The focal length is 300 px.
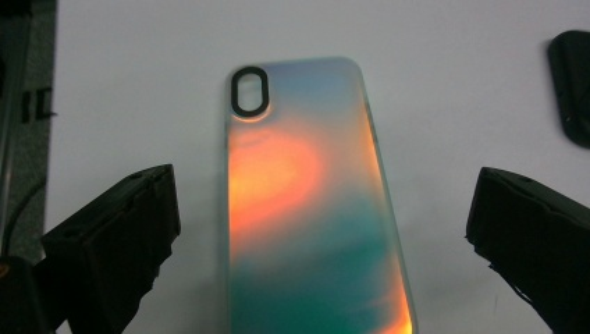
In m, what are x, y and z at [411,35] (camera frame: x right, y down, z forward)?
(0.072, -0.082, 0.188)

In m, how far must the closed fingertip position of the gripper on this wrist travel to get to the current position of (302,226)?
0.03

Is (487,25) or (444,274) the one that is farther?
(487,25)

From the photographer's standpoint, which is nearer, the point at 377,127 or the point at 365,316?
the point at 365,316

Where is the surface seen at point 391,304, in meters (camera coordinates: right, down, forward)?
(0.040, 0.057, 0.125)

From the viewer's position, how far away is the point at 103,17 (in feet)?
0.64

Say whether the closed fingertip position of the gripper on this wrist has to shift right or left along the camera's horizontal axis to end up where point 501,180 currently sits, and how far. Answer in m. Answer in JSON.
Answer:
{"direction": "right", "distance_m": 0.045}

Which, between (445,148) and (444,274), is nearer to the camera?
(444,274)

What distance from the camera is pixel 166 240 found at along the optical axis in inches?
3.33

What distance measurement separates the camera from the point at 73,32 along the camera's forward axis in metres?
0.19

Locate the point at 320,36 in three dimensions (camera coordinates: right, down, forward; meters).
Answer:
(0.016, -0.081, 0.187)

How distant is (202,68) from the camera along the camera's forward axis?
177mm

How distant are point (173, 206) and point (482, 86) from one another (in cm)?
17.6

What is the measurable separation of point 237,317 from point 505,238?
10.0cm

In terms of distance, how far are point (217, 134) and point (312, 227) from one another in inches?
2.76

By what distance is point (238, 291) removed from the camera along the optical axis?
127mm

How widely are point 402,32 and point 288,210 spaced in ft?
0.44

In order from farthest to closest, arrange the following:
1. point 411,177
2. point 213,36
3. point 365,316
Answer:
point 213,36 > point 411,177 > point 365,316

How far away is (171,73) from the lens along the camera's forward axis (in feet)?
0.58

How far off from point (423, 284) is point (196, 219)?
0.11 metres

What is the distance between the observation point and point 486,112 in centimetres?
16.6

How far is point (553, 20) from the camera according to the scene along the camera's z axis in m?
0.19

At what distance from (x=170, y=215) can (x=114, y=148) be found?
0.305ft

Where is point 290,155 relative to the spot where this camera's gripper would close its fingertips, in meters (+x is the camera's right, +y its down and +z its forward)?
(-0.012, -0.014, 0.037)

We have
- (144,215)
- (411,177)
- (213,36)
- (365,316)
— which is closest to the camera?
(144,215)

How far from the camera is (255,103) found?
0.17m

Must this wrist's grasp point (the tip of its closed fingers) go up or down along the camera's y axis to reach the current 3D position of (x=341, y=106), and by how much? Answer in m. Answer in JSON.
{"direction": "up", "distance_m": 0.040}
